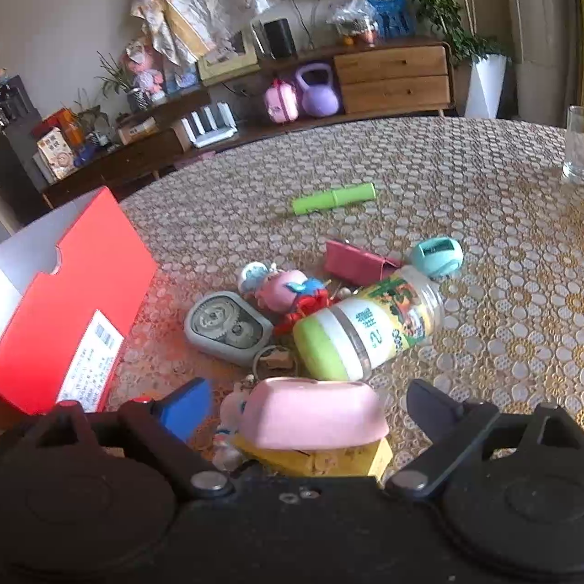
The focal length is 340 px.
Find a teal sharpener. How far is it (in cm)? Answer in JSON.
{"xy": [437, 256], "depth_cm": 22.6}
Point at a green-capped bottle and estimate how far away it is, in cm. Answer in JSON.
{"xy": [368, 329], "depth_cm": 17.4}
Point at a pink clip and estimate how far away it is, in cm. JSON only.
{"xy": [355, 263], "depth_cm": 24.0}
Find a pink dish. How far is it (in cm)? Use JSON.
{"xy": [313, 414], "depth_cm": 10.9}
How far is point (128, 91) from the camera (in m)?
1.409
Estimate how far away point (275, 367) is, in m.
0.217
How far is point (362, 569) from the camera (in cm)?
3.9
